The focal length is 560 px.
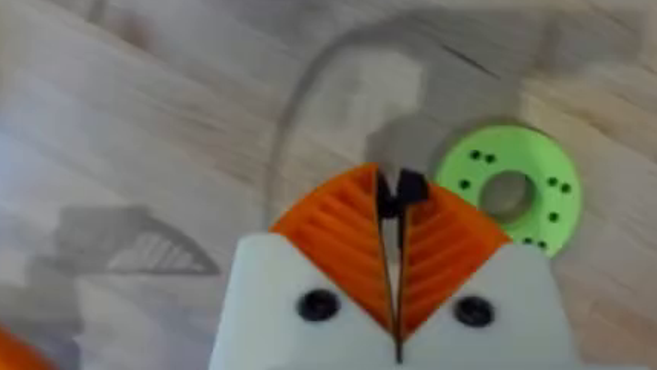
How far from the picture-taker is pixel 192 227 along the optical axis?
0.374 meters

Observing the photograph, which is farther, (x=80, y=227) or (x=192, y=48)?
(x=80, y=227)

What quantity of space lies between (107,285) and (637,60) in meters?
0.367

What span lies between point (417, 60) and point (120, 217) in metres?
0.216

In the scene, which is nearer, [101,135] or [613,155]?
[613,155]

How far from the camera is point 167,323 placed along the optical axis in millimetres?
391

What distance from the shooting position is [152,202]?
1.225ft

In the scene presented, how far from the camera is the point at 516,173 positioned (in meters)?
0.338

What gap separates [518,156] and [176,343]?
25.6 centimetres

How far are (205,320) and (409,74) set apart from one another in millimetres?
211

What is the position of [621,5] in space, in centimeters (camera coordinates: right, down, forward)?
(17.4, -10.7, 31.4)

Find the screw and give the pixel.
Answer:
[406, 187]

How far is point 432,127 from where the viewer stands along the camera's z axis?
1.124 ft

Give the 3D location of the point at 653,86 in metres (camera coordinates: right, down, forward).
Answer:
(0.198, -0.060, 0.321)

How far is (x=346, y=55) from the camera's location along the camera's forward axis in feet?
1.112

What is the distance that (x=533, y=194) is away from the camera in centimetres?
33.6

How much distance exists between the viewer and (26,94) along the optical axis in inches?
14.46
